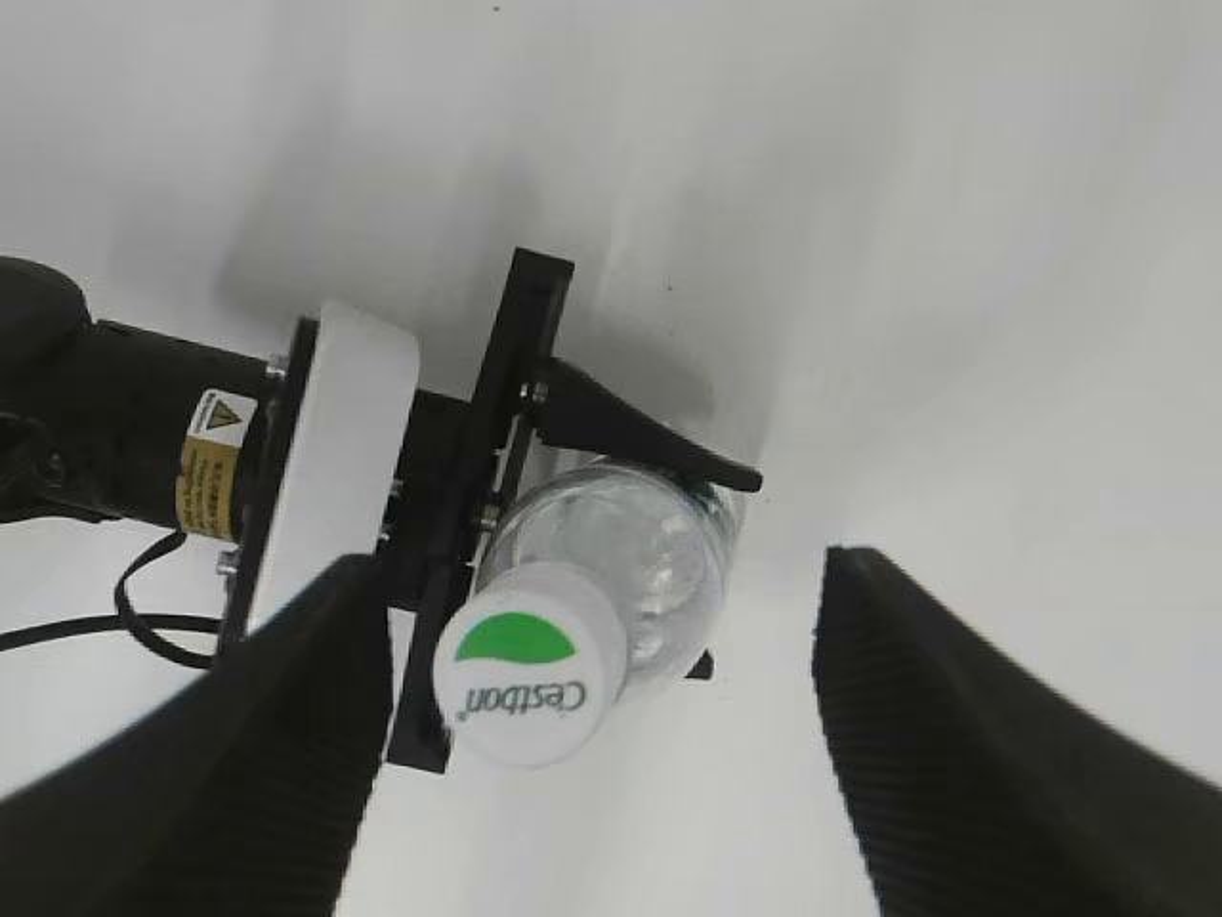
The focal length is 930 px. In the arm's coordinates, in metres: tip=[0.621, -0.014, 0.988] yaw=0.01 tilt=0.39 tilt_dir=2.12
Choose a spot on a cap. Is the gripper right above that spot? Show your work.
Cap: pixel (529, 667)
Where the gripper would land: (705, 461)
Error right in the picture: about -0.017 m
Error up in the picture: about -0.016 m
Picture right, in the arm's axes = (cos(yaw), sin(yaw)) = (cos(0.01), sin(0.01)) = (1.000, 0.010)
Picture up, in the arm's axes = (-sin(yaw), cos(yaw)) = (-0.010, 1.000)
Move = error right * picture right + error up * picture up = -0.017 * (1.000, 0.010) + (-0.016) * (-0.010, 1.000) = (-0.017, -0.016) m
Goal = tip + move = (0.621, -0.014) + (-0.017, -0.016) = (0.604, -0.030) m
Distance to move = sqrt((-0.017)^2 + (-0.016)^2) = 0.023 m
Lined up (within 0.02 m)? 0.023 >= 0.02, so no
